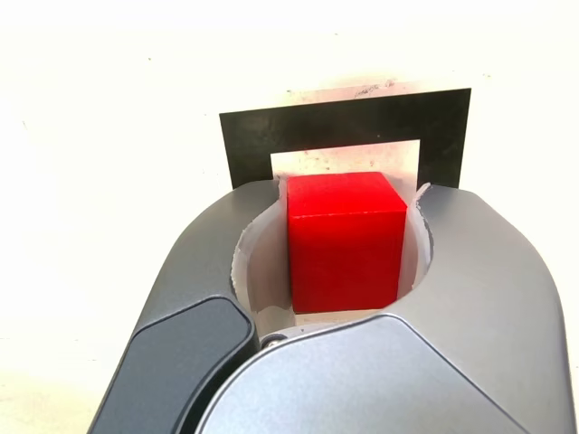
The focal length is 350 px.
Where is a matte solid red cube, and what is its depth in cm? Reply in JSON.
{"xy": [346, 217], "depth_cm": 10.9}
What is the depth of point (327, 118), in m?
0.14
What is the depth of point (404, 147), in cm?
14.5
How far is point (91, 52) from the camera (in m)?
0.13
